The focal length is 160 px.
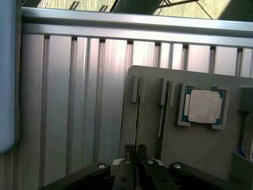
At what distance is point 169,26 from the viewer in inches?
8.72

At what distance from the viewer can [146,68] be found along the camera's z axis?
217mm

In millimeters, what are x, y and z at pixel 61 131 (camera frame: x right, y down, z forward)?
(-94, 51, 227)

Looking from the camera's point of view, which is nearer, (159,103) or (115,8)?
(159,103)

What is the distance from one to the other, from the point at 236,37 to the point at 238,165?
179mm

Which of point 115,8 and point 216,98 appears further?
point 115,8

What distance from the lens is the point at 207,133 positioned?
219 mm

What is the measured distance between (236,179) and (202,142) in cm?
6.8

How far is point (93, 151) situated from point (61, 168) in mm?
55

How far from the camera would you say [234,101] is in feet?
0.715

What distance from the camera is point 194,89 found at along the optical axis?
0.675 feet

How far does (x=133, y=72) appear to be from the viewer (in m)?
0.219

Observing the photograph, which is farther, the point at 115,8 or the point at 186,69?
the point at 115,8

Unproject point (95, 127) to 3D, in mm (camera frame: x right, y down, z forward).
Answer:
(-45, 45, 227)

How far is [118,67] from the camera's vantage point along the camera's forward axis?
0.224 metres

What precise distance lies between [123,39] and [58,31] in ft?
0.308

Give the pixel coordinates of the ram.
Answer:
[138,114]

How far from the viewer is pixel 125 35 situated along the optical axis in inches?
8.77
